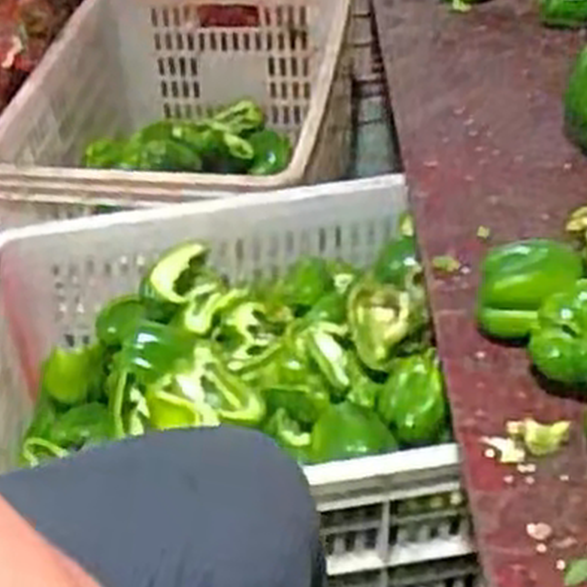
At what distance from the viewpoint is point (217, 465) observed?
1.633 ft

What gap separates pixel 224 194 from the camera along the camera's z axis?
3.343 ft

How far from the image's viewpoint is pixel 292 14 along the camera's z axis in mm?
1447

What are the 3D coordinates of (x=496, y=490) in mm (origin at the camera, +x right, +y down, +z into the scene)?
(122, 119, 658)

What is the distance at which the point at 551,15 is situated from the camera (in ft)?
3.617

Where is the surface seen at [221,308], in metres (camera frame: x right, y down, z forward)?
(-0.065, 0.013, 0.952)

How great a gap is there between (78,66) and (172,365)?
25.90 inches

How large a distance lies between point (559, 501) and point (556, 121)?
432mm

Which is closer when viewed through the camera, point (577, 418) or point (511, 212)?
point (577, 418)

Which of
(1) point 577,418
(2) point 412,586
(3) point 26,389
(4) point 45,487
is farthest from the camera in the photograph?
(3) point 26,389

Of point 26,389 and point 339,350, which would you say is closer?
point 339,350

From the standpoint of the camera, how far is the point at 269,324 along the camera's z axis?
0.937 meters

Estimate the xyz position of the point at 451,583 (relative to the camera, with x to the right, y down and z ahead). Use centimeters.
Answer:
(12.4, 22.9, 86.4)

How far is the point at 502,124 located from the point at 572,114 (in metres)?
0.095

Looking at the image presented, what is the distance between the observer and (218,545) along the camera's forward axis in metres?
0.477

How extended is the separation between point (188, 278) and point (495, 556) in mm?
448

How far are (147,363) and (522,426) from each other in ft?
1.077

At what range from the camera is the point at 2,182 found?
1.070m

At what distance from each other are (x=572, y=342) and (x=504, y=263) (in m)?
0.084

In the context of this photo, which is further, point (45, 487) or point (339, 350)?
point (339, 350)

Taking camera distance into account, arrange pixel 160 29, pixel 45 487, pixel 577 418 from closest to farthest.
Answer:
1. pixel 45 487
2. pixel 577 418
3. pixel 160 29

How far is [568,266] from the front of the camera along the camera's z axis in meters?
0.721

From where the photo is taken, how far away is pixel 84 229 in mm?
1001
